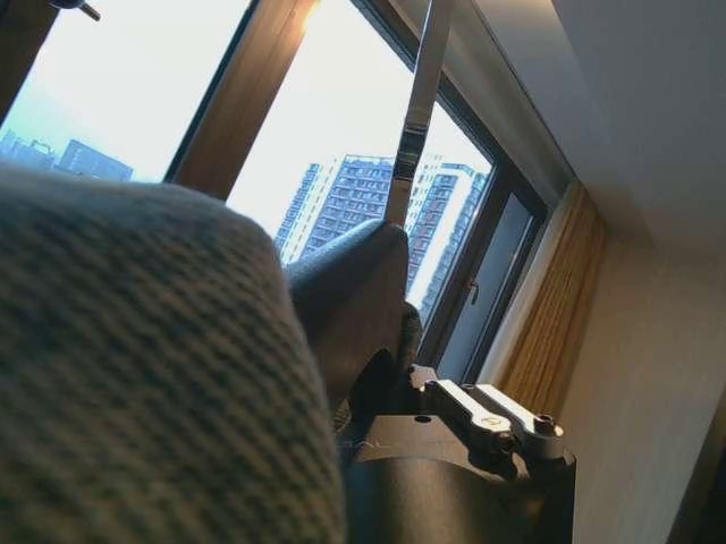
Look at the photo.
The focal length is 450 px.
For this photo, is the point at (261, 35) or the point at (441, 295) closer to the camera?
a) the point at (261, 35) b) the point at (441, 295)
a)

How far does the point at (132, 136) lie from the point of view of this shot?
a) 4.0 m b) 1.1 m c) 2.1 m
b)

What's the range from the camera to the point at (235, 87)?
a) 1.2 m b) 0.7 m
a)

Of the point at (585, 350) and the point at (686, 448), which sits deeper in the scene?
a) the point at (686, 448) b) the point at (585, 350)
b)

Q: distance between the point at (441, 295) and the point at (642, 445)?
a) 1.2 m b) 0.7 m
a)

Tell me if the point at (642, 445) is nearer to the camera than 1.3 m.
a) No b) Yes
a)

